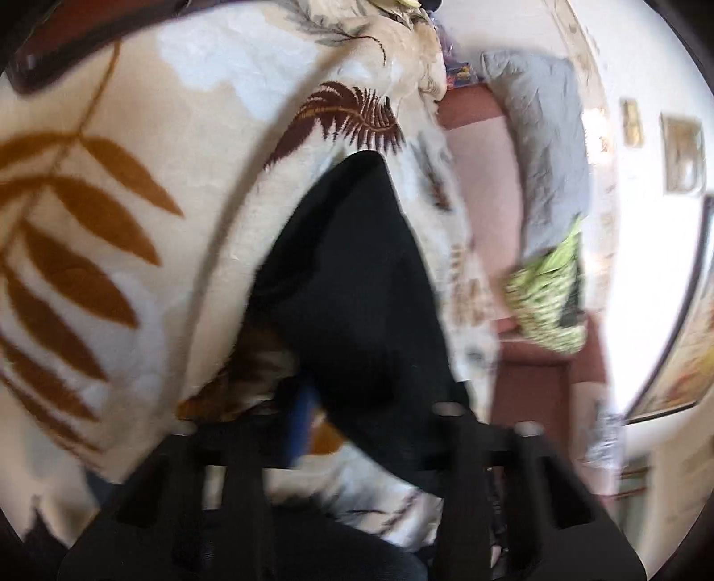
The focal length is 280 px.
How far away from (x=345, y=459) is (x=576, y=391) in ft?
3.361

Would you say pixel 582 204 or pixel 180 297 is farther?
pixel 582 204

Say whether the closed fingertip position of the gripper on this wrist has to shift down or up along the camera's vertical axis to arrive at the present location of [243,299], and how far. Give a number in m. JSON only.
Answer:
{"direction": "up", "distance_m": 0.032}

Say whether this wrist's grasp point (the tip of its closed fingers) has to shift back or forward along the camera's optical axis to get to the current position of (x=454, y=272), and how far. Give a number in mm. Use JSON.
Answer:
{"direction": "forward", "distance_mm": 271}

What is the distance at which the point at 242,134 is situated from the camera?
97 mm

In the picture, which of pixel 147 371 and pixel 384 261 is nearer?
pixel 147 371

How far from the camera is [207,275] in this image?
0.091 metres

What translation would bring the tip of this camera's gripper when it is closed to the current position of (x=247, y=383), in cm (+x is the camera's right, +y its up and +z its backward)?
(-4.4, -0.3, 2.7)

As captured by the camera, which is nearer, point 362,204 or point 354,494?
point 362,204

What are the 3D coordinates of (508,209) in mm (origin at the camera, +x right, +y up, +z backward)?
(414, 221, -628)

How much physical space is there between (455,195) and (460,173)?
0.187 meters

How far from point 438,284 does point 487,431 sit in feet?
0.822

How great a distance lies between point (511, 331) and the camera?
2.980 ft

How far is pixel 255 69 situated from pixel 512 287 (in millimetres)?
822

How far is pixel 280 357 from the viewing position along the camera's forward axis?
0.373 ft

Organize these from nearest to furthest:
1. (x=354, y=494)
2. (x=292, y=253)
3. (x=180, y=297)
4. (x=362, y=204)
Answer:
(x=180, y=297), (x=292, y=253), (x=362, y=204), (x=354, y=494)

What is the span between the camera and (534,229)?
24.89 inches

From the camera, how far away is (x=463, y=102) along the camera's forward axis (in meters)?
0.503

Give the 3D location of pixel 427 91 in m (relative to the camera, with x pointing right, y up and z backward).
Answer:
(0.135, 0.368, -0.394)

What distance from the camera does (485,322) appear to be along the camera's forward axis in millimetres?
669

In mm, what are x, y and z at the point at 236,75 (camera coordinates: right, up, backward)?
(-55, 101, -90)

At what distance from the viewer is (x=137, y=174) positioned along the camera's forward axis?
0.065m

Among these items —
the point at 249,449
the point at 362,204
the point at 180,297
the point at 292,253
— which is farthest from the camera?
the point at 362,204

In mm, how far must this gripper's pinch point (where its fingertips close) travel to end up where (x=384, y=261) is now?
60

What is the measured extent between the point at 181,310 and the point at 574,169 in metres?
0.883

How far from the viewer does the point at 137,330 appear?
0.226 ft

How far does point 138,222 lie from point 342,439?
152mm
